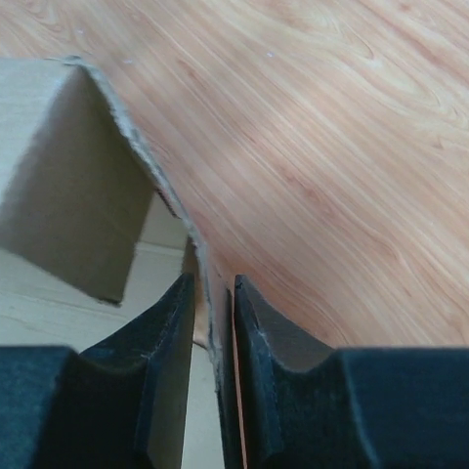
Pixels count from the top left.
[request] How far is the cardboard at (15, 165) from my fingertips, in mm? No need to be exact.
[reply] 76
